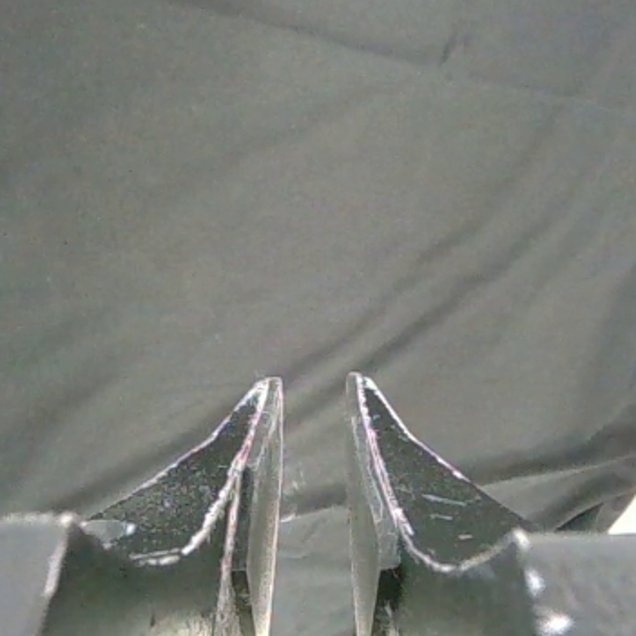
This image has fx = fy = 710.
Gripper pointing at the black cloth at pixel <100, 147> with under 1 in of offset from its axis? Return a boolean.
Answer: false
